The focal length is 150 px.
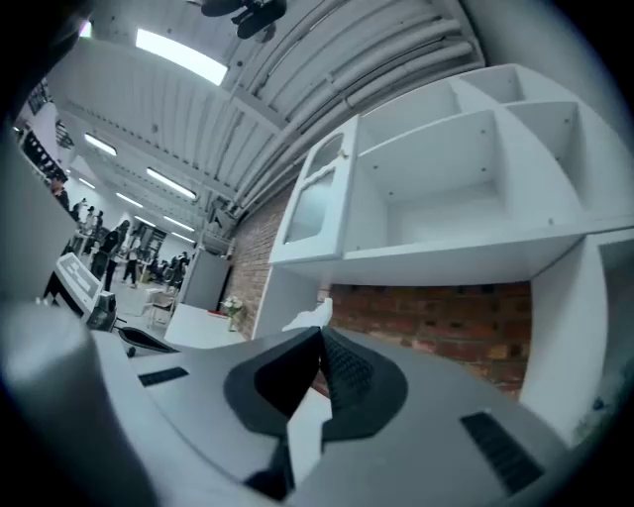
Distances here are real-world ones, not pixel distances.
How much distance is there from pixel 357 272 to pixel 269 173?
1788 millimetres

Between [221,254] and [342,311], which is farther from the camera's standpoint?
[221,254]

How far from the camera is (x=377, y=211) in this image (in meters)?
0.452

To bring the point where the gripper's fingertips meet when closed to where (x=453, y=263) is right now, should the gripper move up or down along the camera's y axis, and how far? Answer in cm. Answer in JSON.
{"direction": "up", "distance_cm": 3.6}

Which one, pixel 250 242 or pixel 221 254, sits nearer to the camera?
pixel 250 242

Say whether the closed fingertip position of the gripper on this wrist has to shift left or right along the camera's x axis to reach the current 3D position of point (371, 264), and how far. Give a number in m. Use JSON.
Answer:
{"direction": "right", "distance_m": 0.107}

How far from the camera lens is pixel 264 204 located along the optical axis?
2.296 m

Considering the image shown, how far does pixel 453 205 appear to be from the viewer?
0.364 metres

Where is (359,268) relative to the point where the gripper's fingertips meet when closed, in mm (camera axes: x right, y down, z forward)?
(92, -19, 219)

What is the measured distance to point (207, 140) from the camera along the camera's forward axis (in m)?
1.550

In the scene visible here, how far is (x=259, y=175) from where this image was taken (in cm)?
198.2

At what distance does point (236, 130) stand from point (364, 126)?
6.240 ft

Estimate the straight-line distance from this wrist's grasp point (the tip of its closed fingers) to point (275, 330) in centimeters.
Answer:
43.7

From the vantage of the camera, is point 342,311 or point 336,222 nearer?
point 336,222

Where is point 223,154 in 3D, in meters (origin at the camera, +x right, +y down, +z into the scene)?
(-1.502, -1.525, 1.818)

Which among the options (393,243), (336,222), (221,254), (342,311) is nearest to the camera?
(336,222)

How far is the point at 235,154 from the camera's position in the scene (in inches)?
72.07

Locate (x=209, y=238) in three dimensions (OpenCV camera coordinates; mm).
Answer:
(-2111, -294, 2449)

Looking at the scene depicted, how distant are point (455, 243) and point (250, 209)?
322.4 centimetres

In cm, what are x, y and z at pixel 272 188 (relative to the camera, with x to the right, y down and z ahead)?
(-70.6, -96.0, 204.7)

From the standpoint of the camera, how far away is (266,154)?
4.566 feet

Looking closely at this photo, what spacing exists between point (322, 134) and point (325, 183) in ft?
3.945

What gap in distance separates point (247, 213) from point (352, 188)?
3.249 m

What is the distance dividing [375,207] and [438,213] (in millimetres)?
206

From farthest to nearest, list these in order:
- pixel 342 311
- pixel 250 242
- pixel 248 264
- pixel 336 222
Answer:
pixel 250 242 → pixel 248 264 → pixel 342 311 → pixel 336 222

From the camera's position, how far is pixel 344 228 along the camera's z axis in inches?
12.07

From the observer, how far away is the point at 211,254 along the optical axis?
6.359ft
